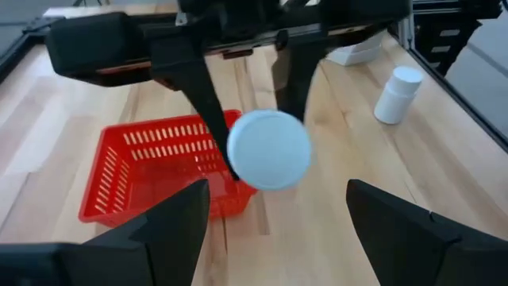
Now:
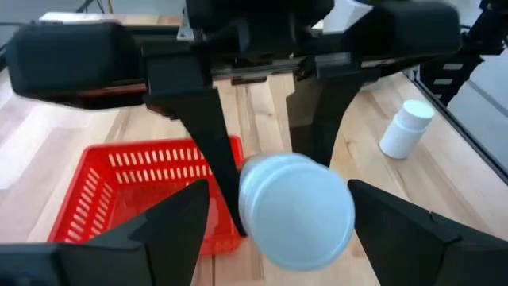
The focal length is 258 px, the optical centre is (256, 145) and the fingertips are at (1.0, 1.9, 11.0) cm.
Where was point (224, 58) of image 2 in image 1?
[212, 36]
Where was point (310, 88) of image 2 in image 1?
[285, 56]
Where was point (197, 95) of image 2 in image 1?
[190, 65]
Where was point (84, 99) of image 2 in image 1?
[103, 77]
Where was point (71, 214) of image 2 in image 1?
[96, 189]
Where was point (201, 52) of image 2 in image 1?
[191, 31]
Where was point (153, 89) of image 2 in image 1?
[156, 63]
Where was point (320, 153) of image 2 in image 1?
[294, 108]
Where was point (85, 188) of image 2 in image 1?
[106, 166]
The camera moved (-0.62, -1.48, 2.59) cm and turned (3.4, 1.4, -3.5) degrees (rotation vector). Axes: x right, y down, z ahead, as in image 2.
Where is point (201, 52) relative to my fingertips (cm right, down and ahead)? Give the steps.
Same point in image 1: (191, 31)
Lens distortion: small
With the camera's turn undone = (191, 31) rotated by (-3.4, -1.4, 3.5) degrees = (192, 44)
Disparity in x = 192 - 201 = -9 px, too small to triangulate
Estimated depth ~ 10.8 cm
Right of the camera = (x - centre x) * depth / focal length = (201 - 256) * 10.8 / 258 = -2.3 cm
Down from the camera = (y - centre y) * depth / focal length = (52 - 145) * 10.8 / 258 = -3.9 cm
From the fingertips = (right, down, depth) - fingertips = (-2.3, -3.9, 10.8) - (1.0, 1.9, 11.0) = (-3.3, -5.8, -0.2) cm
Between the fingers? no
